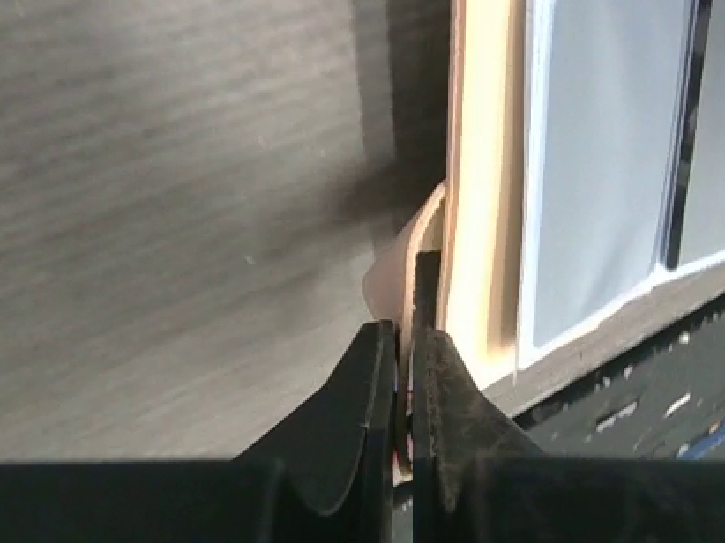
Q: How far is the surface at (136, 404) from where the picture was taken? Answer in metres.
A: About 0.159 metres from the camera.
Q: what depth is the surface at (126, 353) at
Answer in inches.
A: Depth: 6.0 inches.
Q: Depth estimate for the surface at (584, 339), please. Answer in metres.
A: 0.227 metres or so.
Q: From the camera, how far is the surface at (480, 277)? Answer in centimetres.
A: That's 17.3 centimetres.
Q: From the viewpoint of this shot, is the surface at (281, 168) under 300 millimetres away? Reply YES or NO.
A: YES
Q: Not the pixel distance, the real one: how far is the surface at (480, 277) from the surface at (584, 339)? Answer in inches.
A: I'd say 2.7 inches.
